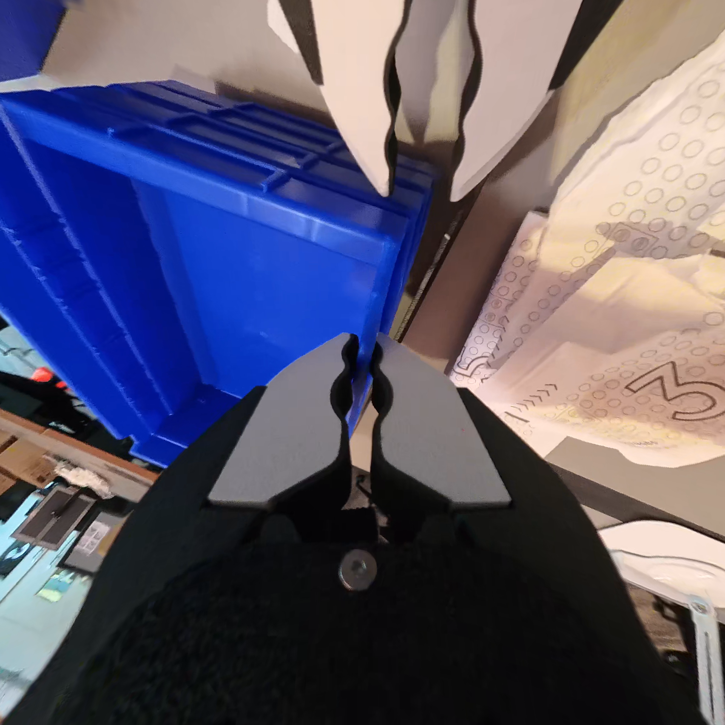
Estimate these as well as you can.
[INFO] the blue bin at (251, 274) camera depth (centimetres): 23.6
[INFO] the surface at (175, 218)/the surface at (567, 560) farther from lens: surface at (175, 218)
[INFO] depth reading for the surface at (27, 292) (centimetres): 18.1
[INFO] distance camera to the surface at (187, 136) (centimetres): 12.9
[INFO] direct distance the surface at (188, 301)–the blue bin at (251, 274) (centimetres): 8.1
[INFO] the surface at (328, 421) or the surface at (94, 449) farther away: surface at (94, 449)
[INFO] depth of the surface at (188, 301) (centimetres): 27.5
